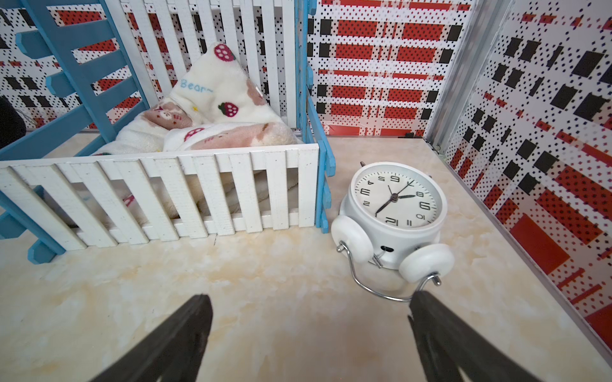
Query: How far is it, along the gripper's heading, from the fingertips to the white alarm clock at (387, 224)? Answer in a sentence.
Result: Measured along the approach axis, the fingertips are short of the white alarm clock at (387, 224) by 4.1 inches.
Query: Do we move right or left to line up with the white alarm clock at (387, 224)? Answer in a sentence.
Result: With respect to the fingers, the white alarm clock at (387, 224) is located on the right.
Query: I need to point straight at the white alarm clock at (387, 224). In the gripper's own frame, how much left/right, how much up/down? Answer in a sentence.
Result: In the gripper's frame, pointing the fingers straight at the white alarm clock at (387, 224) calls for a shift of 2.9 inches right and 1.2 inches down.
